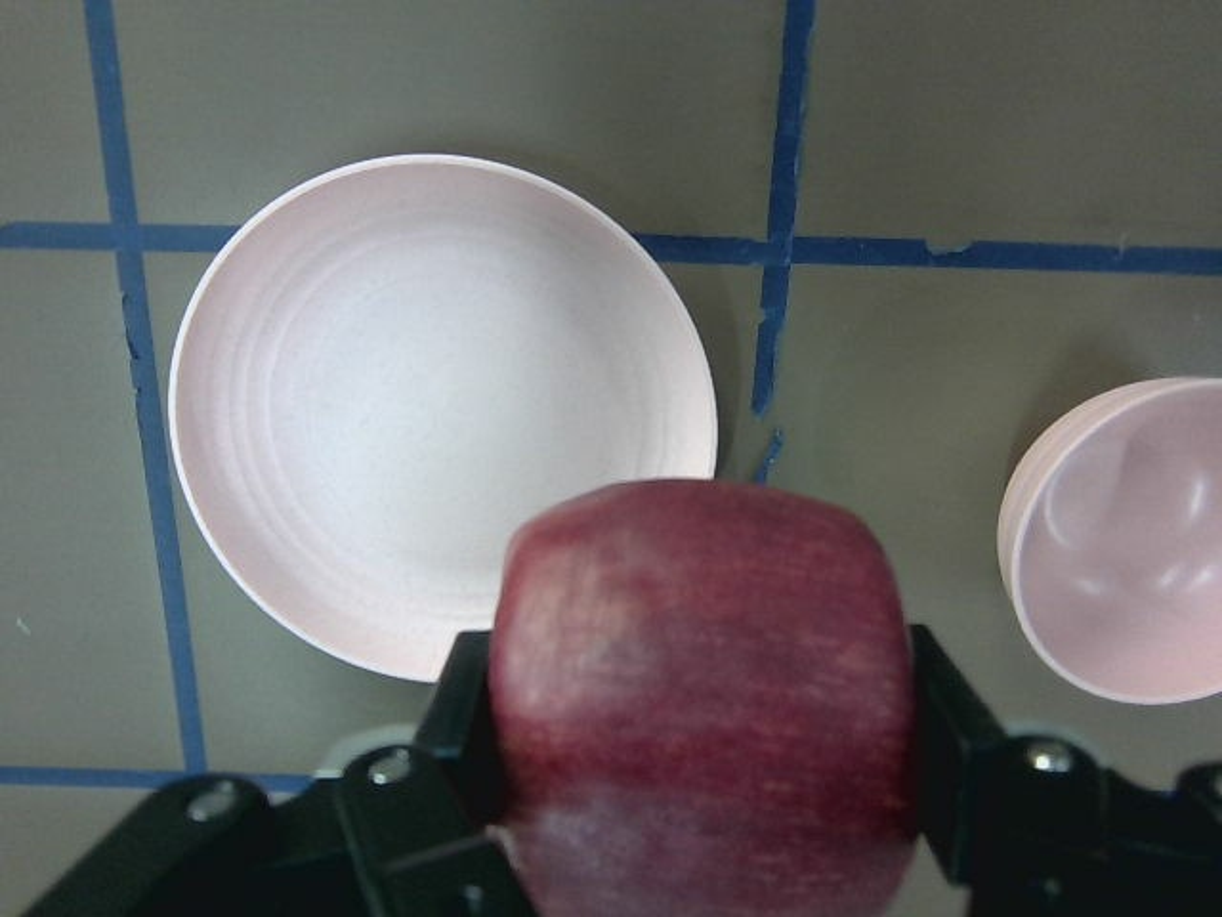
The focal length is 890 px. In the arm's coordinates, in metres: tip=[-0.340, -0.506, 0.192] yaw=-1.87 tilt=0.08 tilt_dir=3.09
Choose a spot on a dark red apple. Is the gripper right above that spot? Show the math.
Dark red apple: pixel (701, 669)
Going straight down, the gripper lands at: (690, 672)
Offset right in the picture: about -0.001 m
Offset up in the picture: about 0.019 m
Picture right, in the arm's axes = (cos(yaw), sin(yaw)) = (cos(-1.87), sin(-1.87)) = (-0.295, -0.956)
Picture up, in the arm's axes = (-sin(yaw), cos(yaw)) = (0.956, -0.295)
Move = offset right * picture right + offset up * picture up = -0.001 * (-0.295, -0.956) + 0.019 * (0.956, -0.295) = (0.018, -0.005) m
Goal = tip + move = (-0.340, -0.506) + (0.018, -0.005) = (-0.322, -0.511) m
Length of the move = sqrt(0.018^2 + (-0.005)^2) = 0.019 m
Lined up (within 0.02 m)? 0.019 < 0.02, so yes
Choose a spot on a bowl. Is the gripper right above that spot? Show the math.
Bowl: pixel (430, 348)
Going straight down, the gripper lands at: (690, 672)
Offset right in the picture: about -0.085 m
Offset up in the picture: about 0.027 m
Picture right, in the arm's axes = (cos(yaw), sin(yaw)) = (cos(-1.87), sin(-1.87)) = (-0.295, -0.956)
Picture up, in the arm's axes = (-sin(yaw), cos(yaw)) = (0.956, -0.295)
Move = offset right * picture right + offset up * picture up = -0.085 * (-0.295, -0.956) + 0.027 * (0.956, -0.295) = (0.051, 0.073) m
Goal = tip + move = (-0.340, -0.506) + (0.051, 0.073) = (-0.289, -0.433) m
Length of the move = sqrt(0.051^2 + 0.073^2) = 0.089 m
Lined up (within 0.02 m)? 0.089 >= 0.02, so no
